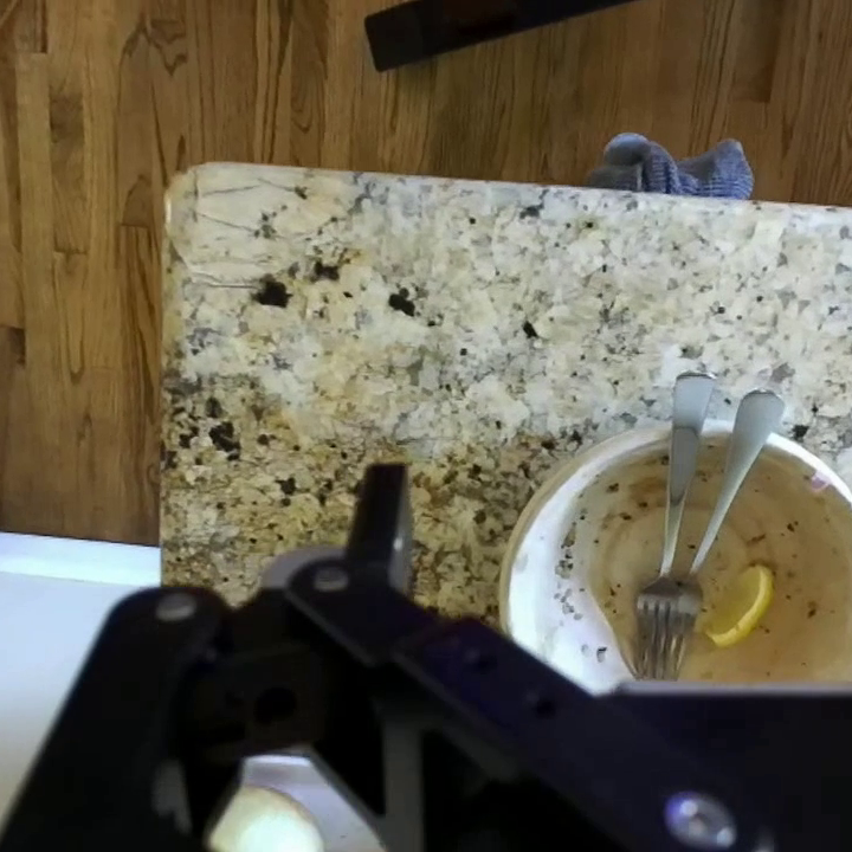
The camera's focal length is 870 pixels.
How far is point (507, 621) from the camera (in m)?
0.48
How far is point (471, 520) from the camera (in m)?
0.54
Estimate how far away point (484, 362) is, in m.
0.52
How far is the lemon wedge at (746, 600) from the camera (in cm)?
54.1
